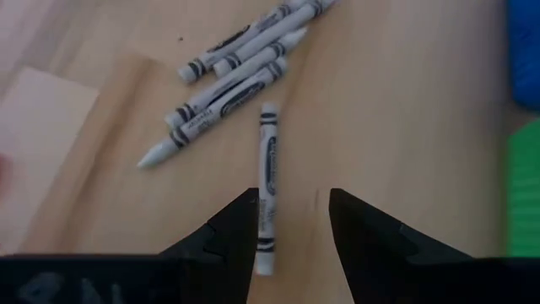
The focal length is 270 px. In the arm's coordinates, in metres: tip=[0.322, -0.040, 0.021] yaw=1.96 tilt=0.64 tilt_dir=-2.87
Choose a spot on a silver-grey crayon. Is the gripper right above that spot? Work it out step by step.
Silver-grey crayon: pixel (267, 186)
Going straight down, the gripper lands at: (287, 208)
Gap right in the image ~ -0.010 m
Gap up in the image ~ 0.010 m
Image right, in the arm's axes = (cos(yaw), sin(yaw)) = (cos(1.96), sin(1.96)) = (-0.379, 0.925)
Image up, in the arm's axes = (-sin(yaw), cos(yaw)) = (-0.925, -0.379)
Move = gap right * image right + gap up * image up = -0.010 * (-0.379, 0.925) + 0.010 * (-0.925, -0.379) = (-0.005, -0.013) m
Goal = tip + move = (0.322, -0.040) + (-0.005, -0.013) = (0.317, -0.053) m
Length of the move = sqrt((-0.005)**2 + (-0.013)**2) = 0.014 m
Lined up (within 0.02 m)? 0.014 < 0.02, so yes
